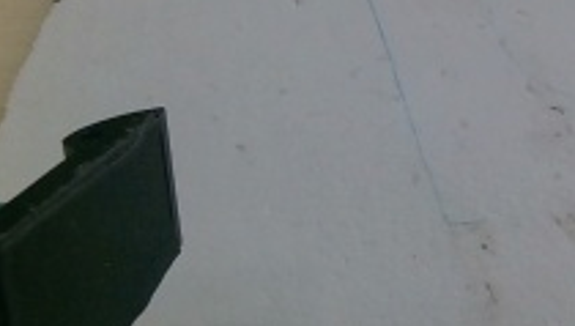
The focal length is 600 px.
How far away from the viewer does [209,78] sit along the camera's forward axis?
0.232 m

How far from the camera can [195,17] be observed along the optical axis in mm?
258

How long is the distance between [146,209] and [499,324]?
11.6 centimetres

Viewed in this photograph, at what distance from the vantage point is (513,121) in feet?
0.712

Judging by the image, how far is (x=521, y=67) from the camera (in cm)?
23.8

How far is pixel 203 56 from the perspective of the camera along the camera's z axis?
240mm

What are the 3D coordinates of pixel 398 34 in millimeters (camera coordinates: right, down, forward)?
(48, -56, 252)

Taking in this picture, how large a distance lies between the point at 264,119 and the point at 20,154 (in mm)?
77

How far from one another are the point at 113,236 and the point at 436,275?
0.118m

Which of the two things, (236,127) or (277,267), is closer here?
(277,267)

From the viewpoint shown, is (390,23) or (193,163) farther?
(390,23)

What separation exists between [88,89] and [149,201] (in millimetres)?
151

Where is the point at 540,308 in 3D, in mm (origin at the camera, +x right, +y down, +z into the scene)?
(73, 43, 167)

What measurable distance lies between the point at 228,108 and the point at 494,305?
11.4 centimetres

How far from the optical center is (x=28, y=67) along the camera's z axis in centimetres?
23.6

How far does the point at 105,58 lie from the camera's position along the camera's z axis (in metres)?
0.239

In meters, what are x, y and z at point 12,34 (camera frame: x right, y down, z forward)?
(-0.118, -0.057, 0.281)

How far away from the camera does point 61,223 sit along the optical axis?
6.9 cm

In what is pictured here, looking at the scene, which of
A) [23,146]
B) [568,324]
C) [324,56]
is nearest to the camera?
[568,324]

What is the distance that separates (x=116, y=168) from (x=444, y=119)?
16.0cm

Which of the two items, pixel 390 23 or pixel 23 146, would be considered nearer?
pixel 23 146

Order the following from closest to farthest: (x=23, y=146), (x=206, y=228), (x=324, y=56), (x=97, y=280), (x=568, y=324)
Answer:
(x=97, y=280)
(x=568, y=324)
(x=206, y=228)
(x=23, y=146)
(x=324, y=56)

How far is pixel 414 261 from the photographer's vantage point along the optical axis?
17.8cm
